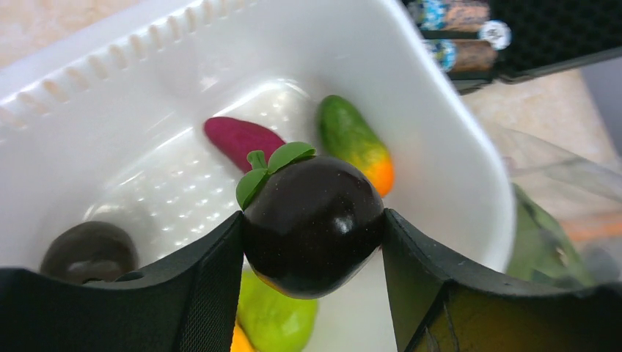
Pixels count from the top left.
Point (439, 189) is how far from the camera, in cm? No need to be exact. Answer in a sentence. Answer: Measured from the camera, point (439, 189) is 30 centimeters away.
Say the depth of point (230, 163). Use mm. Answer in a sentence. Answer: From the lens, point (230, 163) is about 325 millimeters away.
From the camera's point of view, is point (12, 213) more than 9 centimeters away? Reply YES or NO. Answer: YES
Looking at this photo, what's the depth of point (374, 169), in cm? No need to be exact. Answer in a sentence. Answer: The camera is separated from point (374, 169) by 31 centimeters.
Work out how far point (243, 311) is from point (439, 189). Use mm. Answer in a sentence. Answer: Taking depth into account, point (243, 311) and point (439, 189) are 211 millimeters apart.
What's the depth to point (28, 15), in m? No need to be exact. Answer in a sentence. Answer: The range from the camera to point (28, 15) is 0.28 meters.
